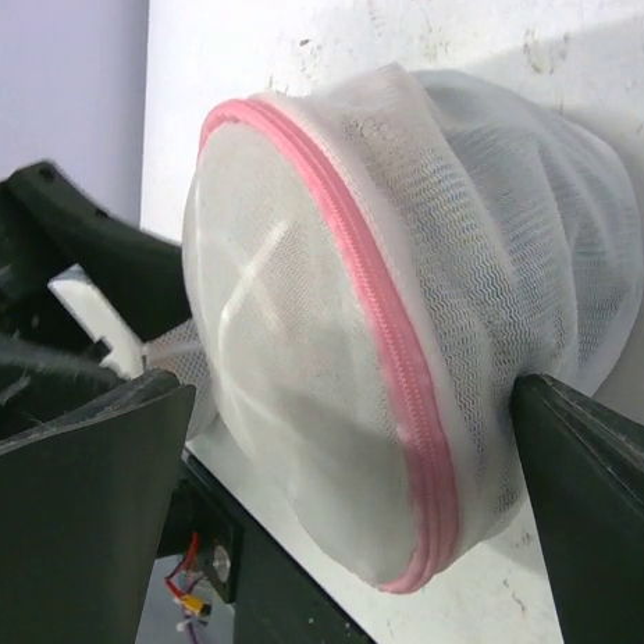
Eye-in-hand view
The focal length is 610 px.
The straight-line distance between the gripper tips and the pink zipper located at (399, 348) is 2.8 centimetres.
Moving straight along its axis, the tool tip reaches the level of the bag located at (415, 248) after 1.2 centimetres.
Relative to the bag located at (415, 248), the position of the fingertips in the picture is lower.
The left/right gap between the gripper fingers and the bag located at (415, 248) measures 1.5 centimetres to the right.
